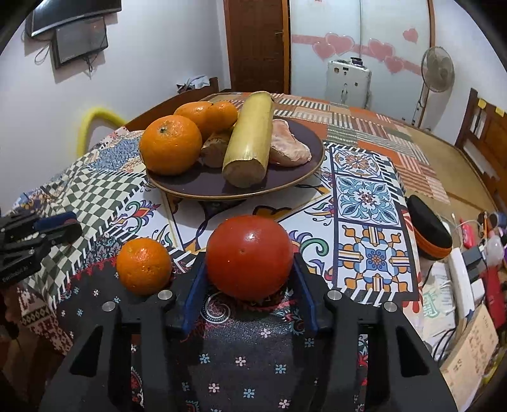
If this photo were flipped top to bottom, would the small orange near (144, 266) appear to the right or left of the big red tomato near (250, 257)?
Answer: Left
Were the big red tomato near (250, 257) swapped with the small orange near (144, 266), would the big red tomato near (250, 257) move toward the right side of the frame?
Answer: No
